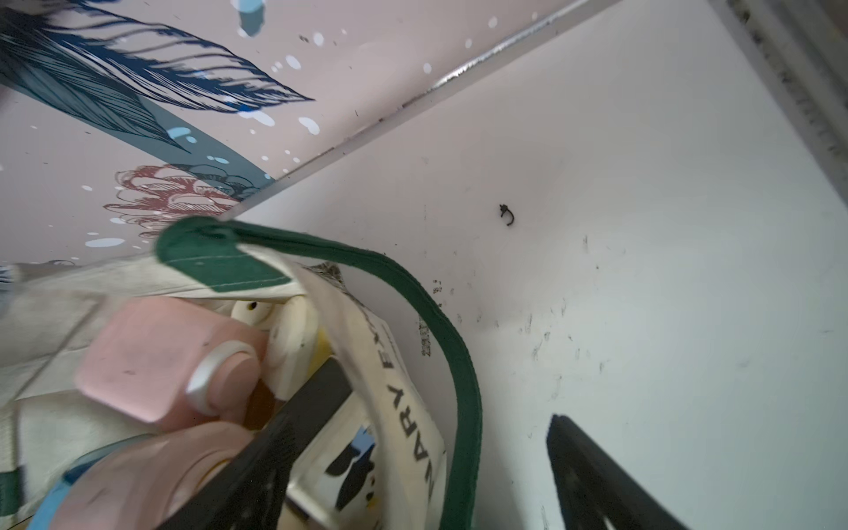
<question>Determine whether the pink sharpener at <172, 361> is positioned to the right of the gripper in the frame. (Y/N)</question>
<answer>N</answer>
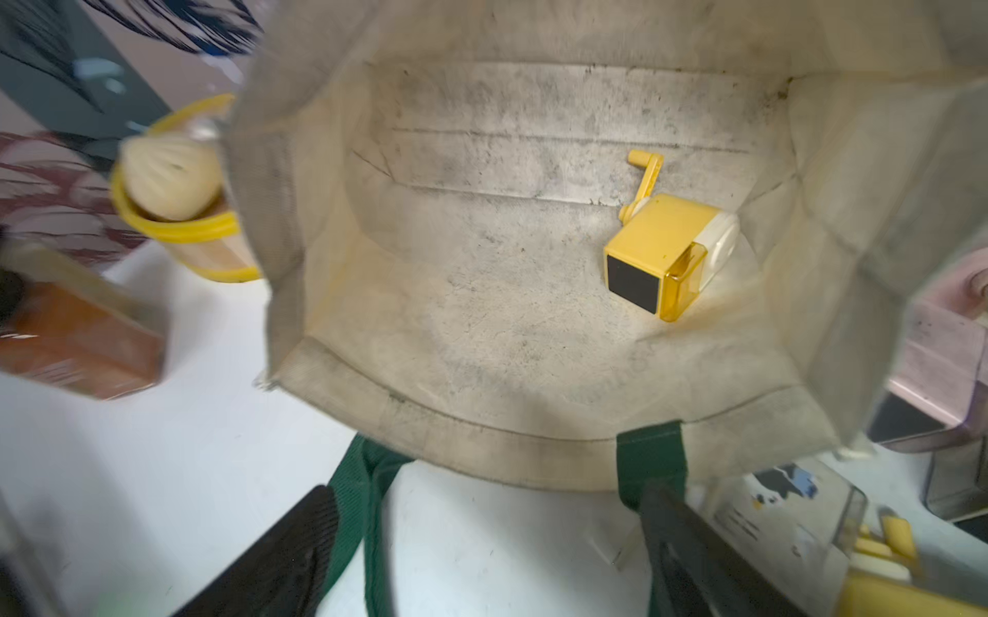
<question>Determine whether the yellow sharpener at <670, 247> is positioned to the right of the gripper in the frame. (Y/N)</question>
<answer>Y</answer>
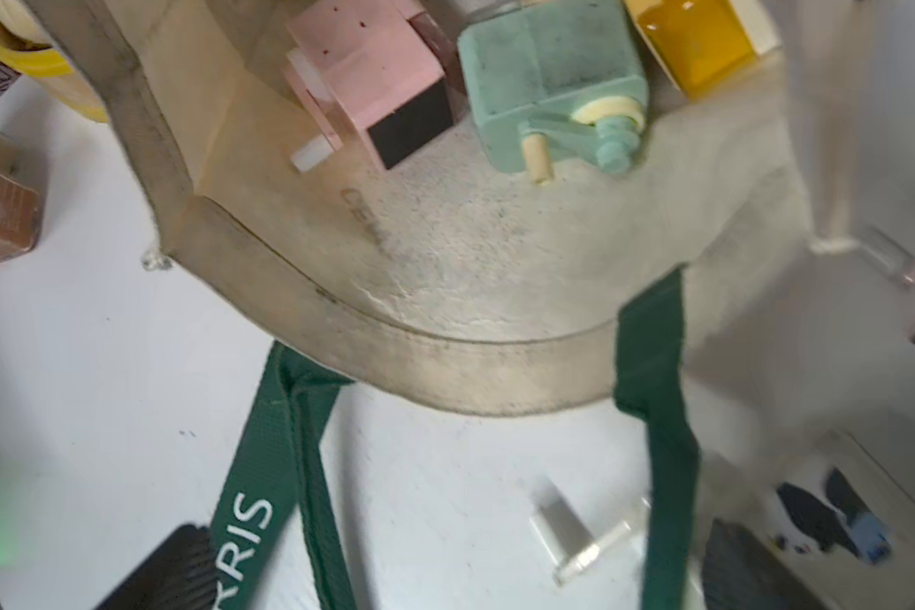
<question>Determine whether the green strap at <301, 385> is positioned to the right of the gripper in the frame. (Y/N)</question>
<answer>N</answer>
